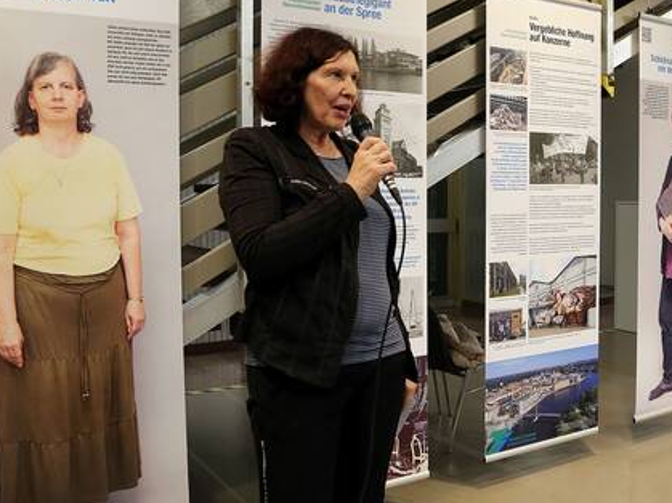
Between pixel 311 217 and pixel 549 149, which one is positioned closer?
pixel 311 217

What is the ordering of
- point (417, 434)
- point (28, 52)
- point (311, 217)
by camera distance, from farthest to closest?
point (417, 434) > point (28, 52) > point (311, 217)

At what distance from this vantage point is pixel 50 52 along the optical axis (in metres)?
2.20

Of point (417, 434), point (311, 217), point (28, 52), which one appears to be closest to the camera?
point (311, 217)

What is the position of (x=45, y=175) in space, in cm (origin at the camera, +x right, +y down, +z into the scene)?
(-84, -22, 222)

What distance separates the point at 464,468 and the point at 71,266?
206cm

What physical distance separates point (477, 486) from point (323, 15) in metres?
2.08

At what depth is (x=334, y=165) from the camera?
147 cm

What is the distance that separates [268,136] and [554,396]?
8.03 feet

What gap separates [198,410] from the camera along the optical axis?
15.0 ft

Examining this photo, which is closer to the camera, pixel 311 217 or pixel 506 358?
pixel 311 217

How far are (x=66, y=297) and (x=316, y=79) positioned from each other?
4.14ft

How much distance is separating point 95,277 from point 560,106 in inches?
82.9

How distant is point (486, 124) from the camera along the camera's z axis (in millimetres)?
3063

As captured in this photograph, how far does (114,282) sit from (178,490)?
0.74 meters

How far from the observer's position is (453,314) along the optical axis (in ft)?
25.2

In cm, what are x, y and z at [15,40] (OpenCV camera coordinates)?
(-90, -59, 215)

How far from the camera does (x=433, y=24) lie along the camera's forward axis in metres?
3.30

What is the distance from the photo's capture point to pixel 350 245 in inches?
53.5

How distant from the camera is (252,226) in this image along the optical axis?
1290 mm

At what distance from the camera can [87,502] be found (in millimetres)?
2349

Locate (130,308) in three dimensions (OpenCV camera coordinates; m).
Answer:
(-0.64, 0.18, 2.38)
